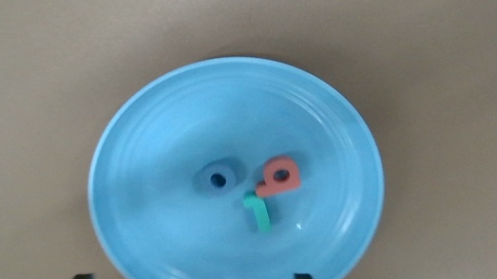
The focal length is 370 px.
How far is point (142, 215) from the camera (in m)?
0.267
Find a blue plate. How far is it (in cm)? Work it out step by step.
Pixel: (175, 229)
Endpoints: (106, 252), (365, 123)
Apparent span = √((365 - 106)² + (252 - 123)²) = 289 px
Physical span ≈ 19.5 cm
Depth = focal length × physical span / apparent span = 370 × 19.5 / 289 = 25.0 cm
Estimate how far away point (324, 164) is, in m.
0.257
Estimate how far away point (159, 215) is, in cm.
27.0
